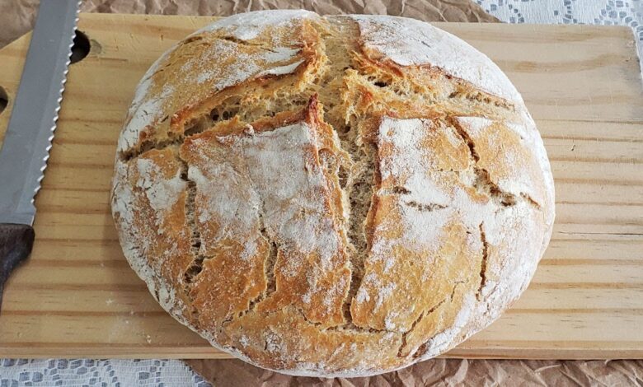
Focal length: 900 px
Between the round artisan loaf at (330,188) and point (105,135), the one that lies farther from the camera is point (105,135).
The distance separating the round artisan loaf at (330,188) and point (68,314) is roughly 7 inches.
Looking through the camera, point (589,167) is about 23 inches away.
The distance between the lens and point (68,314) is 21 inches.
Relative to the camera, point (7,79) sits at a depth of 23 inches.
